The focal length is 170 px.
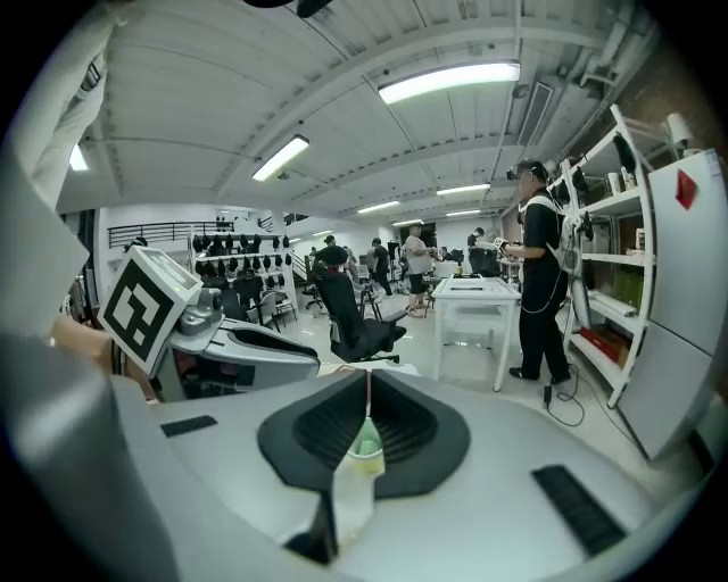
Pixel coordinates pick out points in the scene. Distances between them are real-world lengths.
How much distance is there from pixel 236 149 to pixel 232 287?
2.135m

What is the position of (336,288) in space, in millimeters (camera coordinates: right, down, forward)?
(-214, 5, 1095)

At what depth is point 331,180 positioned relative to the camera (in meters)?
3.364

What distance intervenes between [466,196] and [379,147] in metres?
3.047

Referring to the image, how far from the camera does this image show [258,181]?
2755mm

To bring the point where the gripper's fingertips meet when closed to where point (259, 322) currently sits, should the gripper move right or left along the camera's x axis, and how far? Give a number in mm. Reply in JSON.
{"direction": "left", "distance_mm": 1255}

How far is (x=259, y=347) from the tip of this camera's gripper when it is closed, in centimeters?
9.2

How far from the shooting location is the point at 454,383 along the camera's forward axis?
1285mm

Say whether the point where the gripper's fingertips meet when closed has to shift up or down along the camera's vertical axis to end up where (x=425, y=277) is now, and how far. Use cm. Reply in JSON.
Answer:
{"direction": "up", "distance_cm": 21.2}

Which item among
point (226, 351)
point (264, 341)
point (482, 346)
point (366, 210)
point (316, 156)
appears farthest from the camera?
point (366, 210)

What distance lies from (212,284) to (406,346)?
2.472 metres

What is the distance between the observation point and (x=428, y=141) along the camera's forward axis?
7.102 ft

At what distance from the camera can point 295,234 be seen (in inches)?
193.77

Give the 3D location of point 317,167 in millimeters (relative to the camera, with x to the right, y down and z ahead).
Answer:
(-965, -2261, 2773)

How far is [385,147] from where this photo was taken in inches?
92.05

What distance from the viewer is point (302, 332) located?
2.749 m

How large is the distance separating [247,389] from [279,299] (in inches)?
140.31

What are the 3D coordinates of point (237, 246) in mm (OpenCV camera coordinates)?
(-2546, -797, 2778)

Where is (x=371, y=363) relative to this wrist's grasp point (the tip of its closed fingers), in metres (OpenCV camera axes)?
(0.015, 0.221, 0.480)

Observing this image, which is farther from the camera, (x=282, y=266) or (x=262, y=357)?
(x=282, y=266)

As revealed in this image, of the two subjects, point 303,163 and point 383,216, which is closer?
point 303,163

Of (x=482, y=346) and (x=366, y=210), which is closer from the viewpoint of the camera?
(x=482, y=346)

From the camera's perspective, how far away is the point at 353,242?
4.879 m

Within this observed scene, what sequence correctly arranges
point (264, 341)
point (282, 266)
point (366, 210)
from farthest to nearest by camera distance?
point (366, 210) → point (282, 266) → point (264, 341)

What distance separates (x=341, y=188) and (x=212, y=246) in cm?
287.5

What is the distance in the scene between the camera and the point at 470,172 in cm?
307.6

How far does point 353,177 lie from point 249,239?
2419 mm
